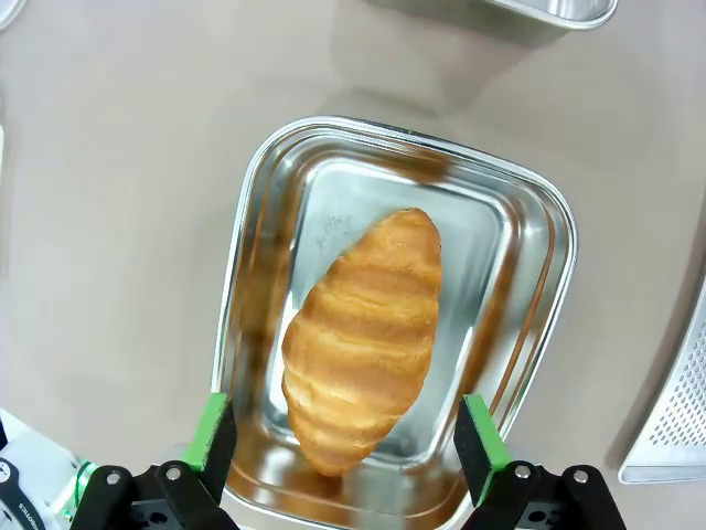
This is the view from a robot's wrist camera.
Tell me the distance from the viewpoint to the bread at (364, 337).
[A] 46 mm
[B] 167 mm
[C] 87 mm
[B] 167 mm
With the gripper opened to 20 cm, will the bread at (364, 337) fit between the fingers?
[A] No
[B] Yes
[B] Yes
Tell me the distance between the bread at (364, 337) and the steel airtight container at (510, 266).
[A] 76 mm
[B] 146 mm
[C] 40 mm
[A] 76 mm
